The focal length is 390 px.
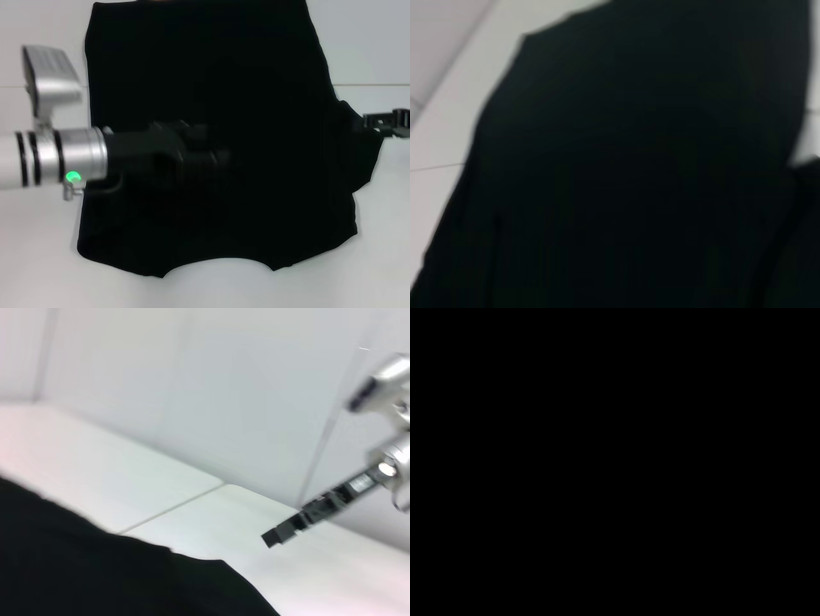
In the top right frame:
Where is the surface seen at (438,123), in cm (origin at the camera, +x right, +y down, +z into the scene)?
(-36.1, -6.2, 78.4)

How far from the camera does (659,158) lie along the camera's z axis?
40.3 cm

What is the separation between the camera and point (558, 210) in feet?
1.440

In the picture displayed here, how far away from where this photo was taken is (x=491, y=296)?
0.416m

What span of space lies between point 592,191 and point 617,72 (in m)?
0.195

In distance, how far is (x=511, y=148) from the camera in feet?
1.880

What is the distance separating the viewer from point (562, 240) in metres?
0.410

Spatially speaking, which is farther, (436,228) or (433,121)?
(433,121)

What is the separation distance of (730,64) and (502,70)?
49.2 cm

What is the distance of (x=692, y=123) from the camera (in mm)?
407

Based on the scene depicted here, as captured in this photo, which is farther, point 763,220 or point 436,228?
point 436,228

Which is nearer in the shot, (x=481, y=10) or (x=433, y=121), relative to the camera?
(x=433, y=121)

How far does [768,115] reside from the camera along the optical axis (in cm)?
36.3

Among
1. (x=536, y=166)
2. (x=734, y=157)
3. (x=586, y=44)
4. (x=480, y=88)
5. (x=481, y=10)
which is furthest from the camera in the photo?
(x=481, y=10)

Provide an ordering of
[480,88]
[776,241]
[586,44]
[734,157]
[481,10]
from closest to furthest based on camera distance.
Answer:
[776,241] → [734,157] → [586,44] → [480,88] → [481,10]

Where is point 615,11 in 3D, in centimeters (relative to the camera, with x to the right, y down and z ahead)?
(-0.6, -23.8, 65.1)

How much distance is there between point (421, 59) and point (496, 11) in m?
0.233

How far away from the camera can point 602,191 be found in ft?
1.377

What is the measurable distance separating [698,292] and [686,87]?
0.233 m

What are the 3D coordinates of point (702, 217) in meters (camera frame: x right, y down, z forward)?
(0.073, 0.054, 0.338)

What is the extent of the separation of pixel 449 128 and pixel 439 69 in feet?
0.869

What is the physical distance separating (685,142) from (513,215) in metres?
0.231

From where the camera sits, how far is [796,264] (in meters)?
0.278
